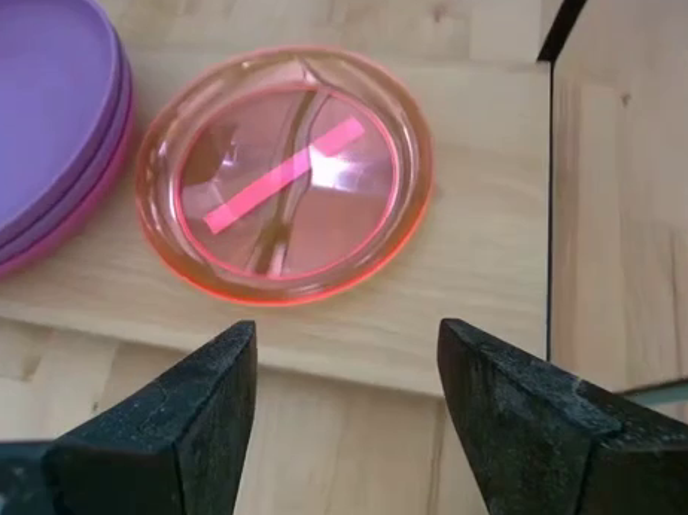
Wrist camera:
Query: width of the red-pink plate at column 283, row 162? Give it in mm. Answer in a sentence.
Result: The red-pink plate at column 283, row 162 measures 156mm across.
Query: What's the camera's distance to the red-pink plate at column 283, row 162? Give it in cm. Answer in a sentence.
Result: Along the camera's viewing axis, the red-pink plate at column 283, row 162 is 26.7cm out.
